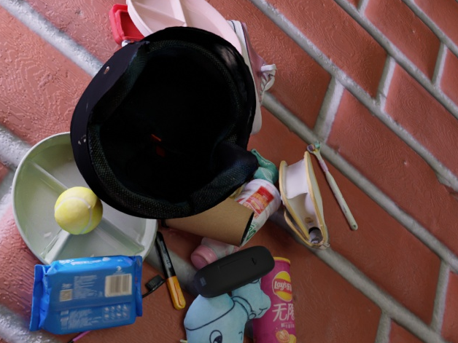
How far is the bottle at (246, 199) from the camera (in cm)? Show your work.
Edge pixels: (193, 265), (273, 185)
Physical size ≈ 18.7 cm
Size in the image = √((273 − 193)² + (265 − 185)²) = 113 px
Focal length ≈ 670 px
Distance = focal length × physical size / size in the image = 670 × 18.7 / 113 = 110.9 cm
